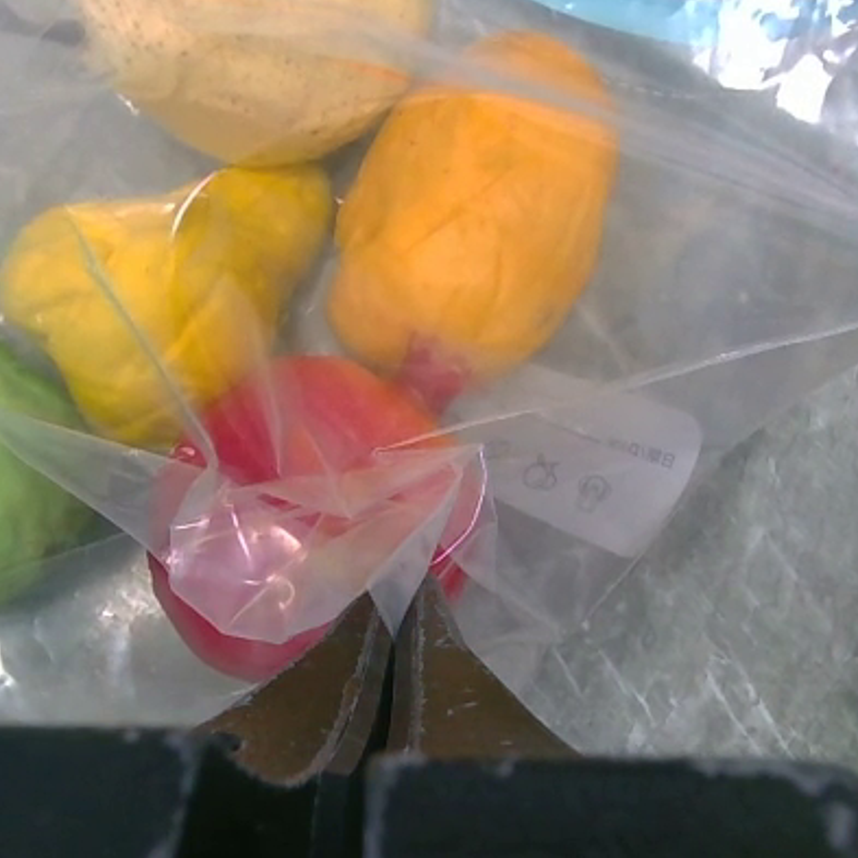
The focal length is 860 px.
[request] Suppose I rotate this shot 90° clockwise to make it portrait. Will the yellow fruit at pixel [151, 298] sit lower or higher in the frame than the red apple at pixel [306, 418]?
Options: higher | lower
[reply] higher
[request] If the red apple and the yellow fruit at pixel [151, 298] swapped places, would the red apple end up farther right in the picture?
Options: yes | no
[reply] no
